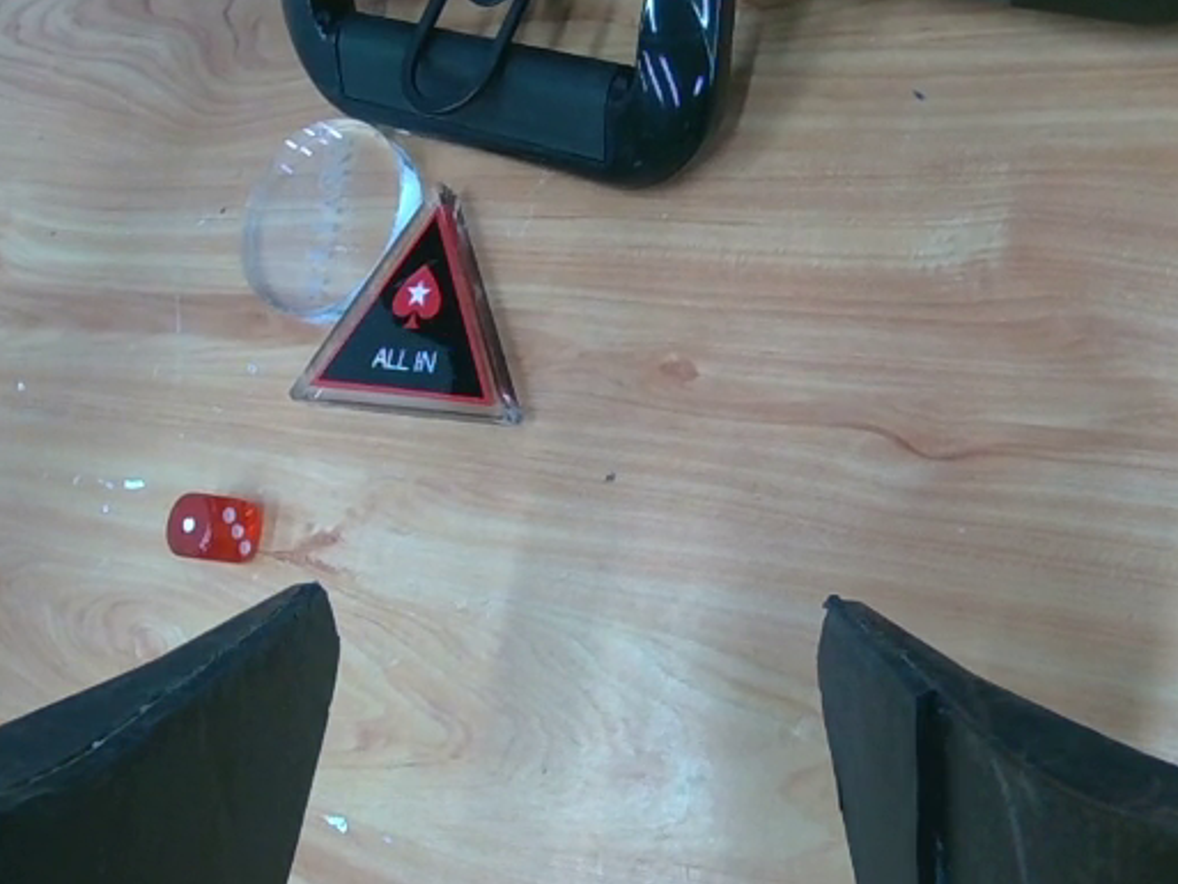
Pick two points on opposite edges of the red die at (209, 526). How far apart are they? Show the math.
Real size ≈ 2.3 cm
Opposite edges: (169, 522), (258, 532)
Apparent size = √((258 - 169)² + (532 - 522)²) = 90 px
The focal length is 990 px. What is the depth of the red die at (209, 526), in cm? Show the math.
Depth = focal length · real size / apparent size = 990 · 2.3 / 90 = 25.3 cm
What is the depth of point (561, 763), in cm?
22.4
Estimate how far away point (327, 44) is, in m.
0.26
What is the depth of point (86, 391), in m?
0.31
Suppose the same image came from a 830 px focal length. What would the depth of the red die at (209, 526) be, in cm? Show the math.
Depth = focal length · real size / apparent size = 830 · 2.3 / 90 = 21.2 cm
